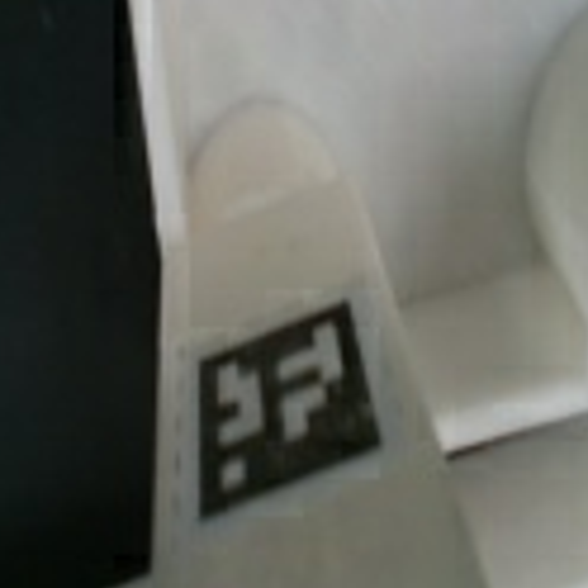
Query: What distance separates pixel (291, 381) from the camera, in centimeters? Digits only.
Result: 9.3
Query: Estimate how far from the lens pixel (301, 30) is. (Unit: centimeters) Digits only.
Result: 13.8
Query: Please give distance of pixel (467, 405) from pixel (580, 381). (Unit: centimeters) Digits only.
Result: 1.9
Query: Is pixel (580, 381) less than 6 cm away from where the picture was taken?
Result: no
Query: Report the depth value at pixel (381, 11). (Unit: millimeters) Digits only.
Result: 139
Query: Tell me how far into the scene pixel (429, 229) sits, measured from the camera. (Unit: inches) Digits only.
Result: 5.9
